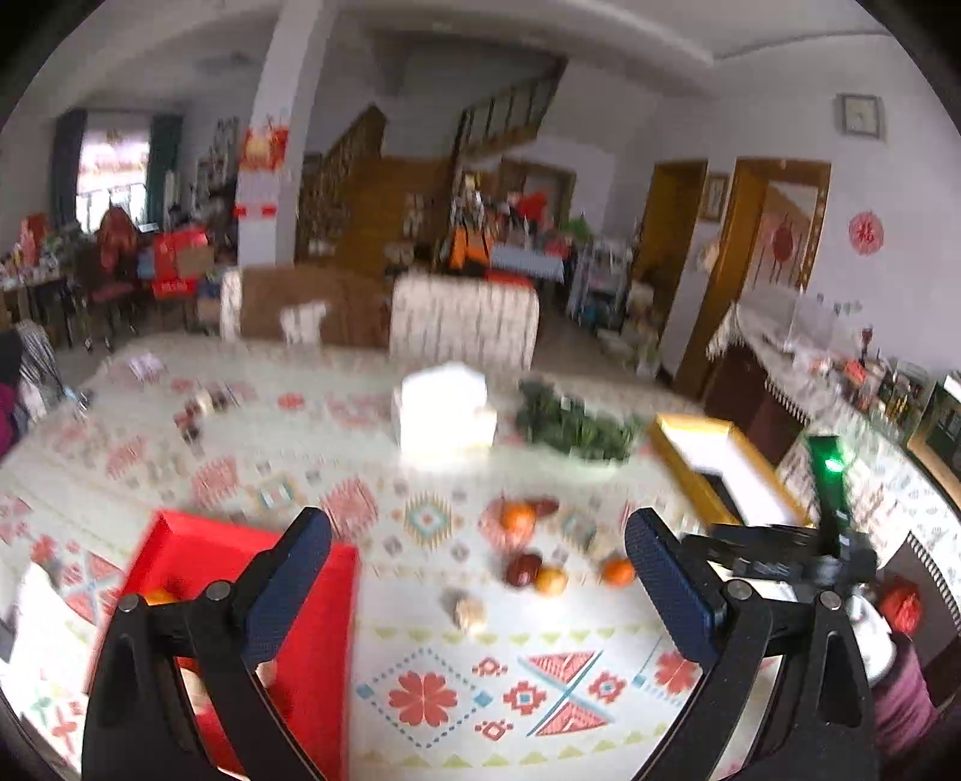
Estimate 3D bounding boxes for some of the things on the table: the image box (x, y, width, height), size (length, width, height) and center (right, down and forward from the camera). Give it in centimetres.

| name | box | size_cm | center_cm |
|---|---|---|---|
| yellow fruit | [535, 566, 33, 31] | [3.2, 2.1, 2.8] | [6.8, 19.5, 32.9] |

